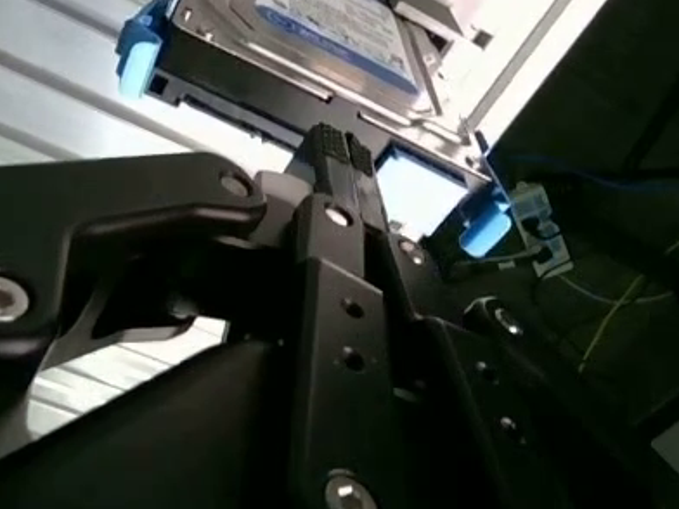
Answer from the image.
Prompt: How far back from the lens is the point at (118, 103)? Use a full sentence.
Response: The point at (118, 103) appears at a camera distance of 344 mm.

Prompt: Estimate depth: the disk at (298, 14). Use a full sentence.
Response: Along the camera's viewing axis, the disk at (298, 14) is 216 mm out.

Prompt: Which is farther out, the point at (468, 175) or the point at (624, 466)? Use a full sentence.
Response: Of the pair the point at (468, 175) and the point at (624, 466), the one farther out is the point at (468, 175).

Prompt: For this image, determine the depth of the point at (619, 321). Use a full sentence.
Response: From the viewpoint of this photo, the point at (619, 321) is 1583 mm away.

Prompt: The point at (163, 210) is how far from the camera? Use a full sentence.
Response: The point at (163, 210) has a depth from the camera of 98 mm.

